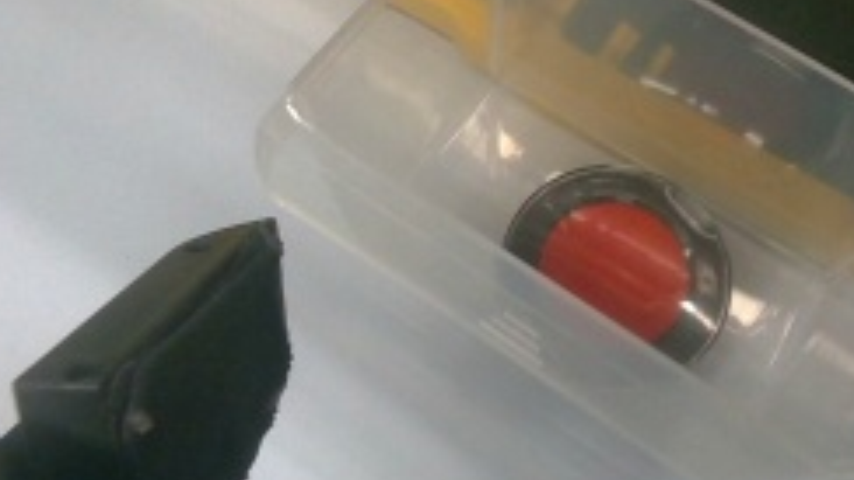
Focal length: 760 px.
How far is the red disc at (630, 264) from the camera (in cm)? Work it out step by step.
True size ~ 3.8 cm
Endpoints: (563, 220), (683, 300)
Size in pixels = sqrt((683 - 563)**2 + (300 - 220)**2) = 144 px
Depth = focal length * true size / size in pixels = 760 * 3.8 / 144 = 20.1 cm
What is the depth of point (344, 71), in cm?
14.8
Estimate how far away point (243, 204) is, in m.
0.239
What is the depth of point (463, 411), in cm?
21.9
